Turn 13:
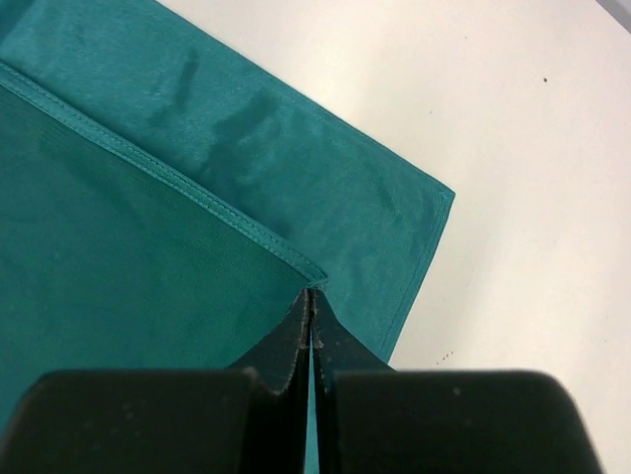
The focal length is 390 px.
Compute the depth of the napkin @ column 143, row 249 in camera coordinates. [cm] 18.4 centimetres.
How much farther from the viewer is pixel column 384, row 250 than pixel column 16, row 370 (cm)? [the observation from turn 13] 6.1 centimetres.
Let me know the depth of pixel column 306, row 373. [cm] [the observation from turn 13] 8.0 centimetres.
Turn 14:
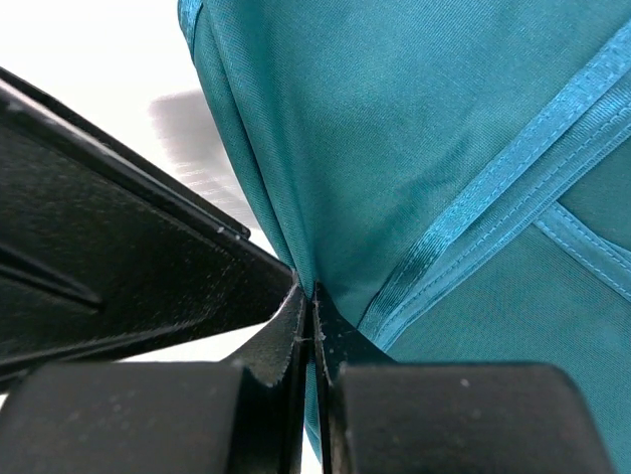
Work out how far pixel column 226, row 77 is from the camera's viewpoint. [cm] 12.7 centimetres.
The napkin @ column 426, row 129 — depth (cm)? 12.8 centimetres.
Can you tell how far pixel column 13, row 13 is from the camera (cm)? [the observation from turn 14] 15.9 centimetres.
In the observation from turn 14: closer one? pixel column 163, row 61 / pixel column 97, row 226 Pixel column 97, row 226.
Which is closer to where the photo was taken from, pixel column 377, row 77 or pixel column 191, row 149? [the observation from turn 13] Pixel column 191, row 149.
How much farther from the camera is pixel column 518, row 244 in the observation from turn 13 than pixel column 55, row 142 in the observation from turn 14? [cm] 20.5 centimetres.
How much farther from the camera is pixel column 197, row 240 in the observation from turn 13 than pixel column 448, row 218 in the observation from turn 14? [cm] 5.9 centimetres.
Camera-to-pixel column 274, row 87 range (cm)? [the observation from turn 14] 13.1 centimetres.
